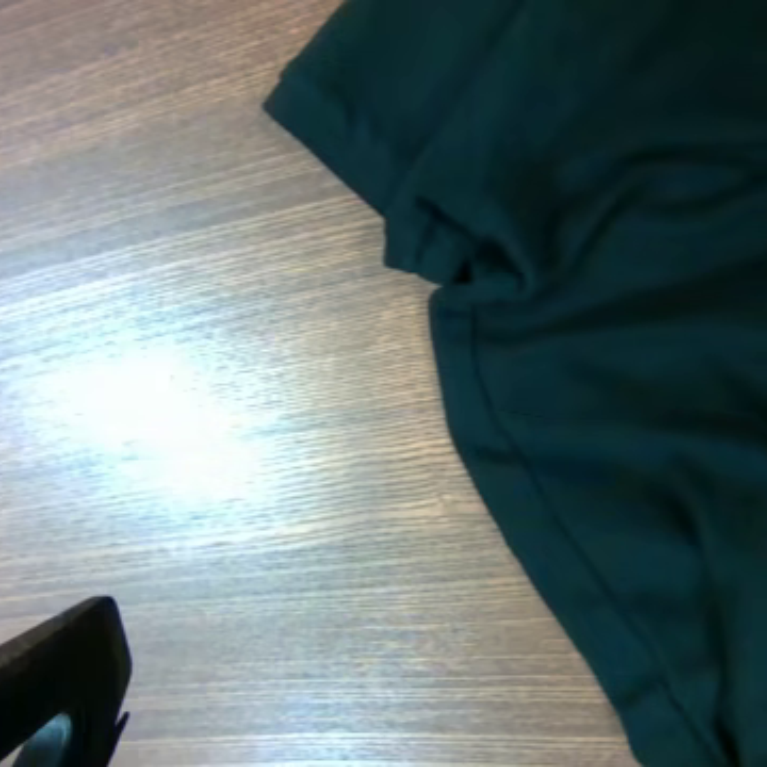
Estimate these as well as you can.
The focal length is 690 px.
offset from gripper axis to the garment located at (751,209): right by 11 centimeters / up by 2 centimeters
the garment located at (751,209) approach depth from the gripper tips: 20 centimeters
